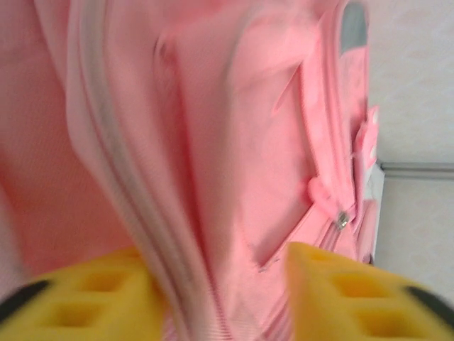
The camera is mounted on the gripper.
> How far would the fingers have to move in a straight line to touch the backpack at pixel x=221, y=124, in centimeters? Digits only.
5.0
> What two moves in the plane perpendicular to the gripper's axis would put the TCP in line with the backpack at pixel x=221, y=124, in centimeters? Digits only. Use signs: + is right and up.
(-0.3, 4.5)
